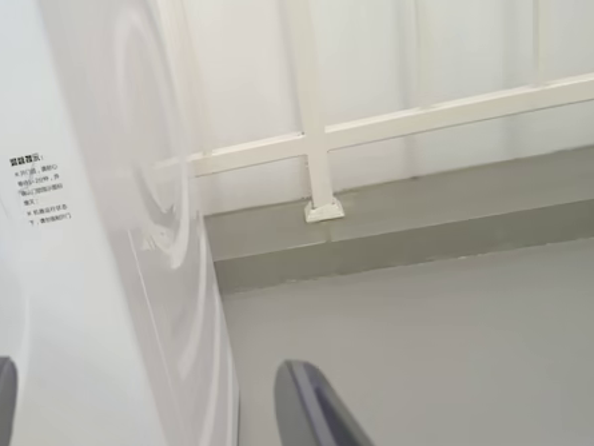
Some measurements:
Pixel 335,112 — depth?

142 centimeters

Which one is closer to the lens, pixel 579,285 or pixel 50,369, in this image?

pixel 50,369

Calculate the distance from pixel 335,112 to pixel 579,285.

55 centimeters

